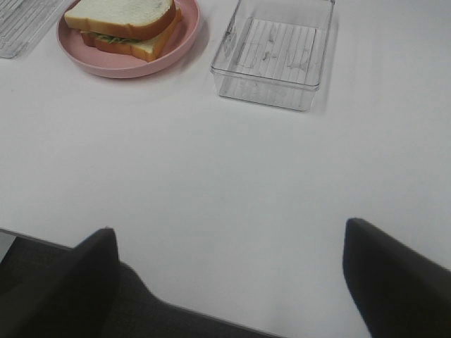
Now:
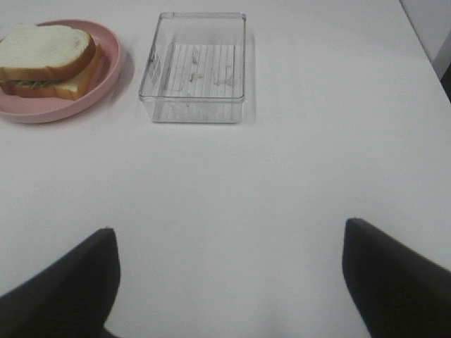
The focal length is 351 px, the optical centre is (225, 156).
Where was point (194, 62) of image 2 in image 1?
[270, 40]
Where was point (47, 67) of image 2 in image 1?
[128, 24]
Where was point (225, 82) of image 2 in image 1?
[299, 66]
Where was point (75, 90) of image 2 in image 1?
[149, 51]
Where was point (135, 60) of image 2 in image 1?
[211, 30]
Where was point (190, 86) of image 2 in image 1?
[262, 65]
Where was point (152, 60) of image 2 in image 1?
[229, 33]
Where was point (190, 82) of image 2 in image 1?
[263, 60]
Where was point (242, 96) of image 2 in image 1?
[317, 84]
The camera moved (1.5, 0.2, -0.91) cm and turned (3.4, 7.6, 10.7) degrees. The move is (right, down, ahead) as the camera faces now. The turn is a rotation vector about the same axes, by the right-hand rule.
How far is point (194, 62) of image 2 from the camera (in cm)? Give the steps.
Same point in image 1: (270, 40)
Lens distortion: small
Without the rotation = (270, 40) rotated by (-3.4, -7.6, -10.7) degrees = (203, 61)
Disparity in x = 203 - 194 = 9 px, too small to triangulate
Depth by eye ≈ 54.7 cm
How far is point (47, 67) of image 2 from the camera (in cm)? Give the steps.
Same point in image 1: (128, 24)
Lens distortion: small
Without the rotation = (128, 24) rotated by (-3.4, -7.6, -10.7) degrees = (56, 66)
Disparity in x = 56 - 47 = 9 px, too small to triangulate
Depth by eye ≈ 46.6 cm
